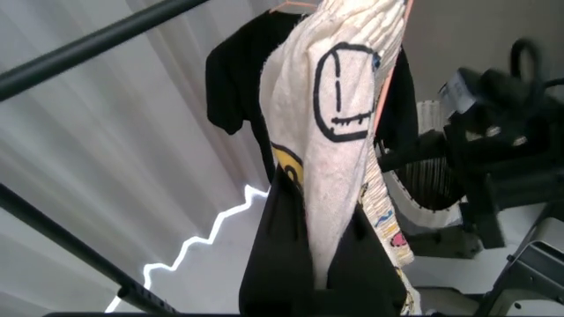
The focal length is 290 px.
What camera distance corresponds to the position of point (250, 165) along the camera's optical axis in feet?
4.203

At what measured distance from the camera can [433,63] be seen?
5.139 ft

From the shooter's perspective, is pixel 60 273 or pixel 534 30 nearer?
pixel 60 273

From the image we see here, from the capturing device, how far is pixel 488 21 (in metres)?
1.289

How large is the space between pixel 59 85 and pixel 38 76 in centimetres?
46.3

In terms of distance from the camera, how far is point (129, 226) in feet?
3.312

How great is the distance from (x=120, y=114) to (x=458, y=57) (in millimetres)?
1577

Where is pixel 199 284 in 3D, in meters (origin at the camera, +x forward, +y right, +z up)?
(1.271, -0.365, -0.555)

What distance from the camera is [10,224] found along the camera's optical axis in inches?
29.79

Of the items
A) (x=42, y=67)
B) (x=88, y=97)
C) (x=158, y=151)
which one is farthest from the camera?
(x=158, y=151)

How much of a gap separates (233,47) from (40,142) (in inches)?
22.63

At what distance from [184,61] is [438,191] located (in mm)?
1114

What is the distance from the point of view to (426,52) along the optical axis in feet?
5.093

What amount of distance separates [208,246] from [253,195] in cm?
31.5

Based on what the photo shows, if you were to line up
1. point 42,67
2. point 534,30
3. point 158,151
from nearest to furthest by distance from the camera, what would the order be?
point 42,67 < point 158,151 < point 534,30

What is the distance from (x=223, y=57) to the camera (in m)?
0.621

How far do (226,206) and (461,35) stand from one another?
140.6cm

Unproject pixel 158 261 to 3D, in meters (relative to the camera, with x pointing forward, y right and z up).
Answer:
(1.155, -0.501, -0.408)

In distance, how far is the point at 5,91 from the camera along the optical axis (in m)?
0.325

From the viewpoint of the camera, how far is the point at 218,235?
1.344 metres

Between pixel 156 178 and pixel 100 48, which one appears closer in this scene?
pixel 100 48

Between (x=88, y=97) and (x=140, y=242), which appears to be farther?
(x=140, y=242)

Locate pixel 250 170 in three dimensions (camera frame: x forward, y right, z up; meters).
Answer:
(1.294, -0.138, -0.043)
